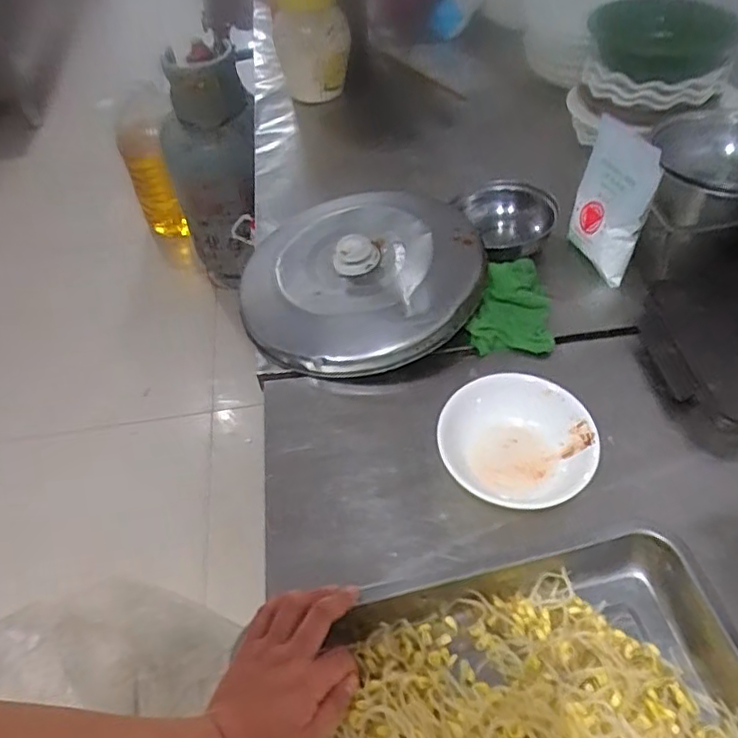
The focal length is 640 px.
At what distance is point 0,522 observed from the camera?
6.563 ft

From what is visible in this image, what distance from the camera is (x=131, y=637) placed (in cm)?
141.2

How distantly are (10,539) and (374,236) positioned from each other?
69.00 inches

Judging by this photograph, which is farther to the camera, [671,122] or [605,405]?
[671,122]

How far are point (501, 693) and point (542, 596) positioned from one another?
3.82 inches

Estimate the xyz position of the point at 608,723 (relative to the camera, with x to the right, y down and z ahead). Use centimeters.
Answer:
(17.3, 25.6, 46.1)

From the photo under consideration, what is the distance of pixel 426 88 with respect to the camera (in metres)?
1.23

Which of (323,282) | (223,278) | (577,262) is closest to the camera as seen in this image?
(323,282)

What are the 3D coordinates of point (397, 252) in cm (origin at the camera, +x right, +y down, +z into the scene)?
(3.7, -15.2, 83.0)

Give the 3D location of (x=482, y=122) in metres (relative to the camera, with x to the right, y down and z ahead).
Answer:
(0.235, -0.511, 1.322)

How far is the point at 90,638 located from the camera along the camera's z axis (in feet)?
4.64

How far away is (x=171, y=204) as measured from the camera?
252.5cm

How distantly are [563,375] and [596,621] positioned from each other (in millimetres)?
298

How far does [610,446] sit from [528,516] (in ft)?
0.39

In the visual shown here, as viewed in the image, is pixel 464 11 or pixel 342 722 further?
pixel 464 11

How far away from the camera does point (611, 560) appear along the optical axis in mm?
561

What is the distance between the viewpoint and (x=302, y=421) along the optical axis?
0.72m

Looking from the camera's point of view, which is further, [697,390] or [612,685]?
[697,390]

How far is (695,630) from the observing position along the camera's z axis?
0.53 metres

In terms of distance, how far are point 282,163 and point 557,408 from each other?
739 millimetres

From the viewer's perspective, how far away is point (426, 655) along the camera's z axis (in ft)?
1.73

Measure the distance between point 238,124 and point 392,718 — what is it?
5.955ft

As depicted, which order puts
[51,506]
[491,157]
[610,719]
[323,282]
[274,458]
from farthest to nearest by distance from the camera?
1. [51,506]
2. [491,157]
3. [323,282]
4. [274,458]
5. [610,719]
